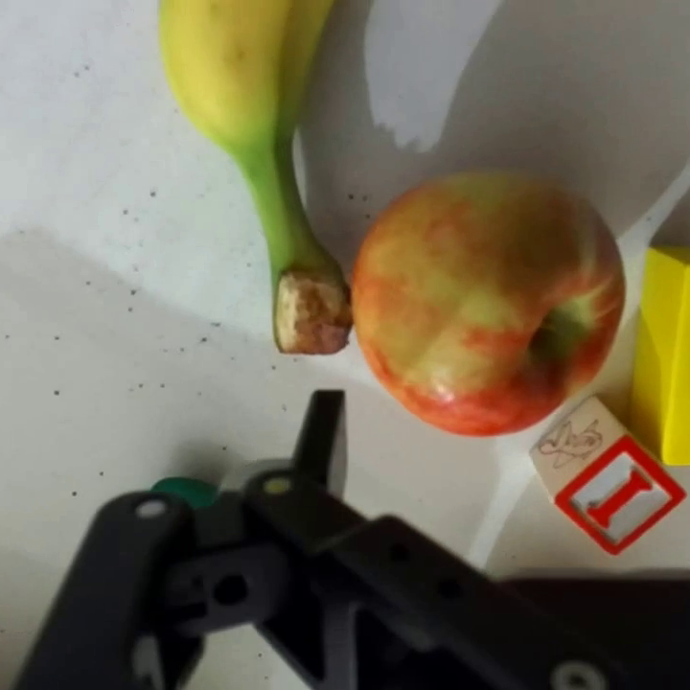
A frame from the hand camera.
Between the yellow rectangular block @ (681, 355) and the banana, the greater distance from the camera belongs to the yellow rectangular block.
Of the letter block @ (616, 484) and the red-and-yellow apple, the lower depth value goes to the red-and-yellow apple.
